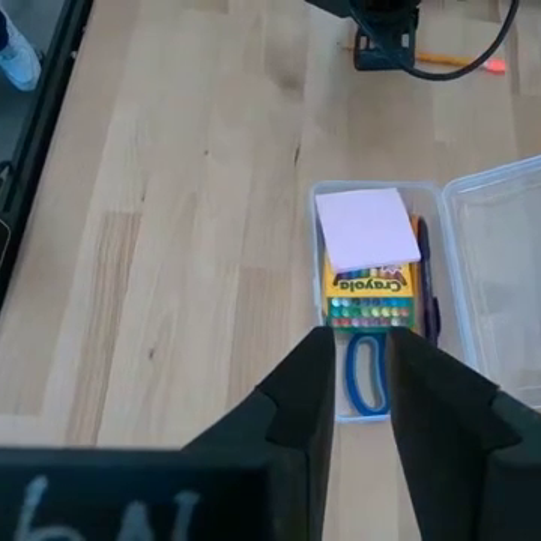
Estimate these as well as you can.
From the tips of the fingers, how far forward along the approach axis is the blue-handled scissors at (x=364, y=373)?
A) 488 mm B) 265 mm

B)

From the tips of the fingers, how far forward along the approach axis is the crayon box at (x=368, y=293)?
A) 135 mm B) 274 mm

B)

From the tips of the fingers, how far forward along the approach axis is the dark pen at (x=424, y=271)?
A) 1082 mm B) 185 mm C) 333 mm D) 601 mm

C)

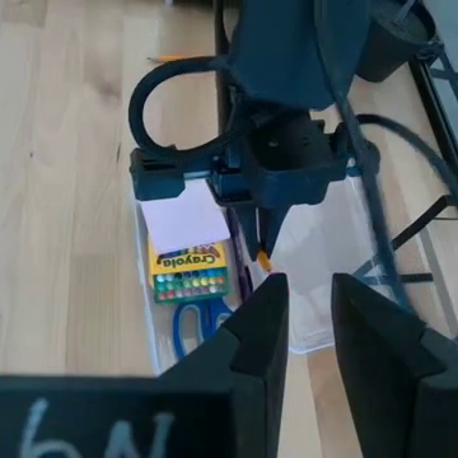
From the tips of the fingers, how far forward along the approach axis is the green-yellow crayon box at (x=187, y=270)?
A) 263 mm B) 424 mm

A)

